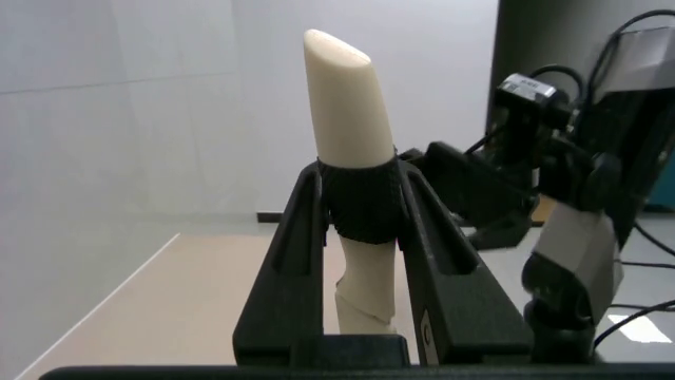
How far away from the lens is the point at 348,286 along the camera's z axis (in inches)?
5.05

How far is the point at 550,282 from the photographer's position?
1.336ft

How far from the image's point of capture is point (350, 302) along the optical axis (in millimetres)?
131

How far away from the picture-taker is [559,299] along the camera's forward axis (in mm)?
407

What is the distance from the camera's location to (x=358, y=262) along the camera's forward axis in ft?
0.384

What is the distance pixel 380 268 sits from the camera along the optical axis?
0.117m
